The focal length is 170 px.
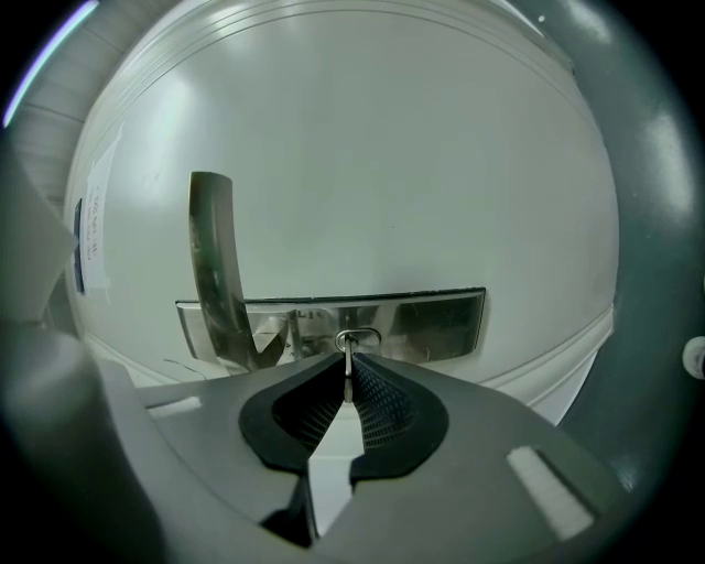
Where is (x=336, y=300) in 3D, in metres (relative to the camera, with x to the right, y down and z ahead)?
(-0.013, 0.019, 0.139)

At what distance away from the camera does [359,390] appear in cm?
9.4

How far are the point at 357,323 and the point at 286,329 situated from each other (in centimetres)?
6.2

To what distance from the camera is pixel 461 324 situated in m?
0.15

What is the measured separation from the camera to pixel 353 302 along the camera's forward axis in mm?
138

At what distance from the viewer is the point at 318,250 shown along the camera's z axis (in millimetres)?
123

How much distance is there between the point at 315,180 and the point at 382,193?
0.167 ft

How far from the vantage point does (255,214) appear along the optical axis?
0.11m

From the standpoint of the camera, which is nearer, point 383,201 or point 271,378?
point 271,378

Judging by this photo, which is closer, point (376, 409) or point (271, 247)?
point (376, 409)

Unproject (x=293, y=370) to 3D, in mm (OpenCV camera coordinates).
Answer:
(-31, 49, 79)

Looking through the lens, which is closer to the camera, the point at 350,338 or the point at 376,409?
the point at 376,409

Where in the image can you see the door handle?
(216, 266)

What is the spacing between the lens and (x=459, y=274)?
13.6 cm

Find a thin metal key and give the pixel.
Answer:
(348,354)

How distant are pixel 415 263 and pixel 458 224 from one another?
0.05m

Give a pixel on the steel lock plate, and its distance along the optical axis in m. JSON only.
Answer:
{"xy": [431, 321], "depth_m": 0.143}

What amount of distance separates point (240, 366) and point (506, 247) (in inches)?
10.23

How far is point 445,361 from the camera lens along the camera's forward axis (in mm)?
157

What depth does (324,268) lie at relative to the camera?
12.7 centimetres
